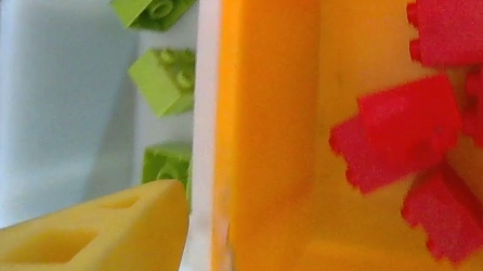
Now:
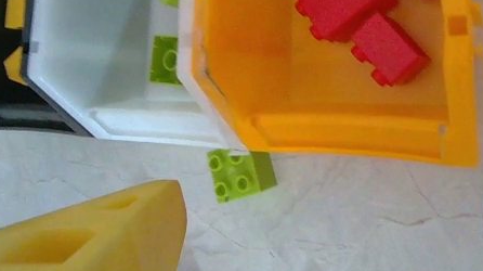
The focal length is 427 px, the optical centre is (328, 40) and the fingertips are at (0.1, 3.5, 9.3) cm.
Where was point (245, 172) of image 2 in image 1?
out of view
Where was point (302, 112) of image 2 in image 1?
out of view
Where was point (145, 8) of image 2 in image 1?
[130, 98]
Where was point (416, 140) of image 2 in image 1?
out of view
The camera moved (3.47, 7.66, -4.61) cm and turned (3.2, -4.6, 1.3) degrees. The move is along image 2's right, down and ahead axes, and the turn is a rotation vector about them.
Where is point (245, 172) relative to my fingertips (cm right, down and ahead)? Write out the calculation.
Same point in image 1: out of view, so can't triangulate
Estimated depth ≈ 24.8 cm
Right of the camera = (x - centre x) · depth / focal length = (245 - 328) · 24.8 / 427 = -4.8 cm
Down from the camera = (y - centre y) · depth / focal length = (172 - 40) · 24.8 / 427 = 7.7 cm
Offset = (right, down, depth) - fingertips = (-4.8, 7.7, 24.8) - (0.1, 3.5, 9.3) = (-4.9, 4.2, 15.5) cm
Between the fingers? no
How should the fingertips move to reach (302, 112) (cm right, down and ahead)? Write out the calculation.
Same point in image 1: out of view, so can't triangulate
Estimated depth ≈ 21.3 cm
Right of the camera = (x - centre x) · depth / focal length = (302 - 328) · 21.3 / 427 = -1.3 cm
Down from the camera = (y - centre y) · depth / focal length = (112 - 40) · 21.3 / 427 = 3.6 cm
Offset = (right, down, depth) - fingertips = (-1.3, 3.6, 21.3) - (0.1, 3.5, 9.3) = (-1.4, 0.1, 12.0) cm
Between the fingers? no
